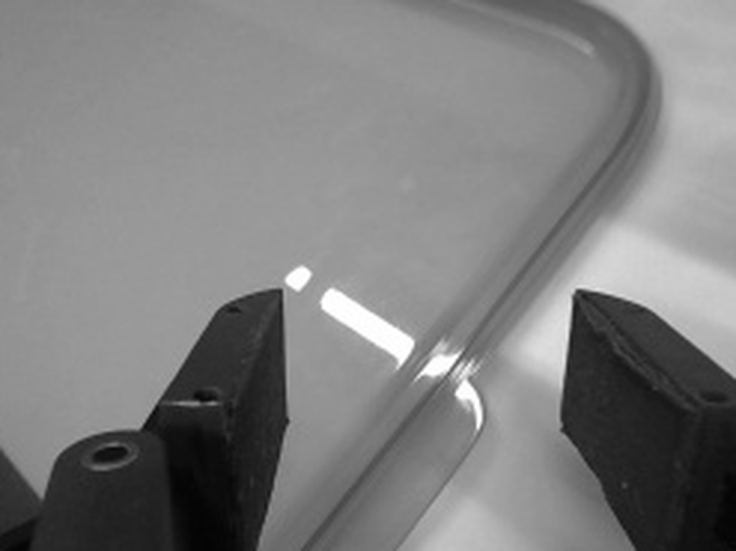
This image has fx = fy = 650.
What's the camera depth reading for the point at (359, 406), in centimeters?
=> about 13.0 cm
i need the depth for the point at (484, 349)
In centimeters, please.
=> about 13.0 cm
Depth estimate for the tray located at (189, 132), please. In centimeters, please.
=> about 18.5 cm
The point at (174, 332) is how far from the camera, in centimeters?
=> about 15.1 cm
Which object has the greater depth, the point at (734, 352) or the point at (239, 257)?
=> the point at (239, 257)
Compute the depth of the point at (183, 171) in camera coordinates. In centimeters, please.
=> about 17.7 cm
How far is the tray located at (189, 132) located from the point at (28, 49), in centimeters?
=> about 9.0 cm
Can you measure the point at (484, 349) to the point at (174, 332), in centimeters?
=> about 7.2 cm
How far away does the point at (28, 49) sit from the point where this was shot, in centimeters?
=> about 22.9 cm
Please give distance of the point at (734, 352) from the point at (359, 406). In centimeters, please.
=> about 7.1 cm
